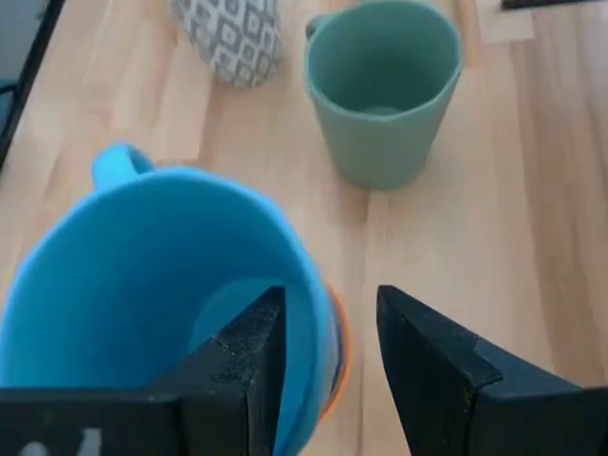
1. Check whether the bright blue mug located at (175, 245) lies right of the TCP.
Nope.
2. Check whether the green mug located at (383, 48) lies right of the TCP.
Yep.
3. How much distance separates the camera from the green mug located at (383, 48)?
10.7 inches.
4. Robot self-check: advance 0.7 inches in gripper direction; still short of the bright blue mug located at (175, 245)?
Yep.
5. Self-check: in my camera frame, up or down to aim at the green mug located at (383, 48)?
Up.
